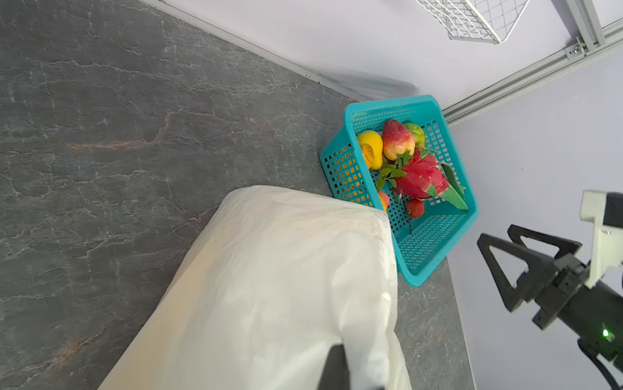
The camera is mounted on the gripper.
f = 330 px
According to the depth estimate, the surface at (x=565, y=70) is 65.2 centimetres from the camera.
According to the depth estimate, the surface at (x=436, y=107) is 67.0 centimetres from the camera.
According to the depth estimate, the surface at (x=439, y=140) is 69.8 centimetres from the camera.
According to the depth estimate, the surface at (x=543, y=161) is 68.4 centimetres from the camera.
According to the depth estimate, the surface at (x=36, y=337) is 28.9 centimetres from the camera.
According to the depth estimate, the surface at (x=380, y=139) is 57.9 centimetres from the camera.
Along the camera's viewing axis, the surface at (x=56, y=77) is 34.2 centimetres out.
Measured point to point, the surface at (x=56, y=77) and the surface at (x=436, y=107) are 61.3 centimetres apart.
